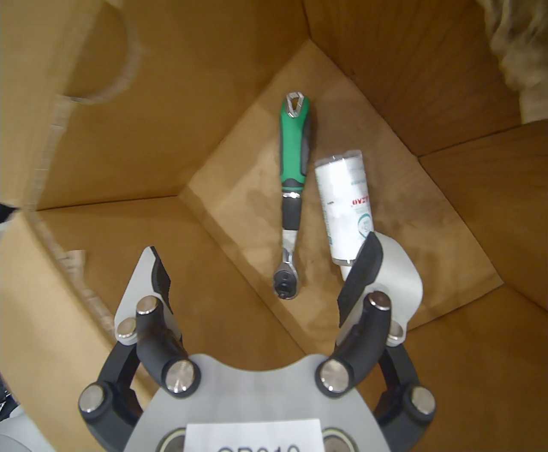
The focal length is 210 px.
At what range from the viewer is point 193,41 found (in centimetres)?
11.7

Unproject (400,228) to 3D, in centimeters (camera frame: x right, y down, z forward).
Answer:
(12.3, 0.2, 19.1)

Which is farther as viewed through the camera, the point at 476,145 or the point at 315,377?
the point at 476,145

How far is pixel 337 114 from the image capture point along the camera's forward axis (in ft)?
0.609

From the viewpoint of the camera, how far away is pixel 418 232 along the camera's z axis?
0.186m

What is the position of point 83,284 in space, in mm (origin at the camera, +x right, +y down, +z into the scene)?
(-121, 38, 132)

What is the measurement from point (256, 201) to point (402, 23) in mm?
179

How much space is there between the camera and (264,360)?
8.05 inches

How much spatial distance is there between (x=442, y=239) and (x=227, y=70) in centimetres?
23.3

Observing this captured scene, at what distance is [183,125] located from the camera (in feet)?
0.569

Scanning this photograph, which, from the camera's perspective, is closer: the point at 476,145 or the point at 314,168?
the point at 476,145

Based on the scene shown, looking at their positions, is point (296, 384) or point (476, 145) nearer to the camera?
point (296, 384)

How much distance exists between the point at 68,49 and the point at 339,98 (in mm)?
188

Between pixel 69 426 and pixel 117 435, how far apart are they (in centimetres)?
14.8

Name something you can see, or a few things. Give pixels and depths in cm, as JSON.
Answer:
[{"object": "green-handled ratchet wrench", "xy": [293, 179], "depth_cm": 19.3}, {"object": "white bottle", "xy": [345, 206], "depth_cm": 17.4}]

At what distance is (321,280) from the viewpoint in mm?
229

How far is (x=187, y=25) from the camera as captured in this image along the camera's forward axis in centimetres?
10.6

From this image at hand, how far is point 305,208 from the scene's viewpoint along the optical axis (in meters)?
0.216
